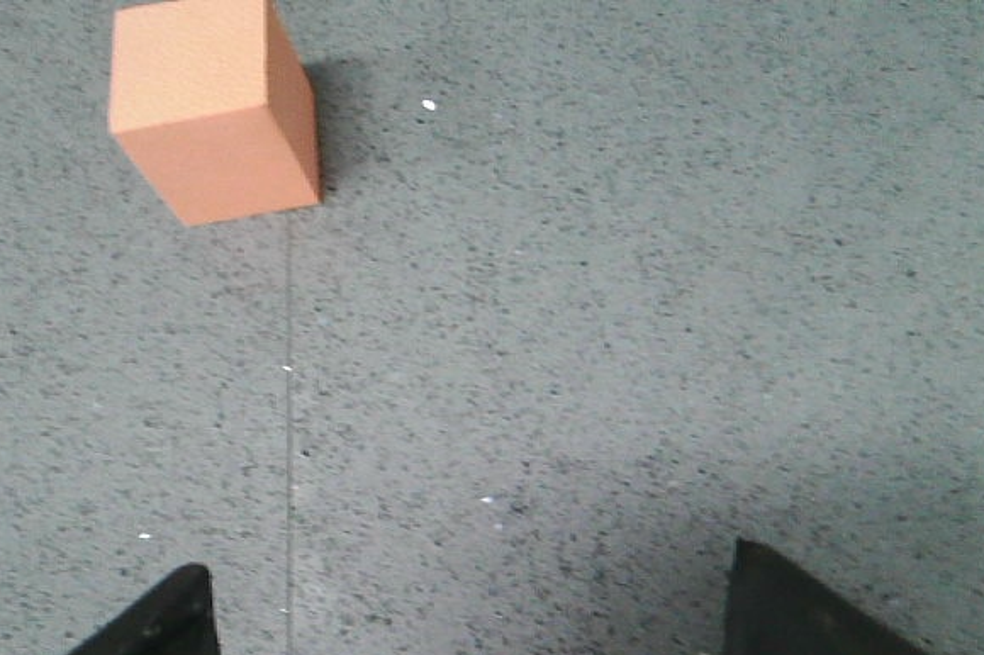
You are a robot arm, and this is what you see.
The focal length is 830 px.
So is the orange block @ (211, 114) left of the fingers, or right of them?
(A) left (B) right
A
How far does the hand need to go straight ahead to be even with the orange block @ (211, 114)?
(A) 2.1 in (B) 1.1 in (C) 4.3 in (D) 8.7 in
D
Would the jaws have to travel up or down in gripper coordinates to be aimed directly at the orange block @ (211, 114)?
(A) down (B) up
B
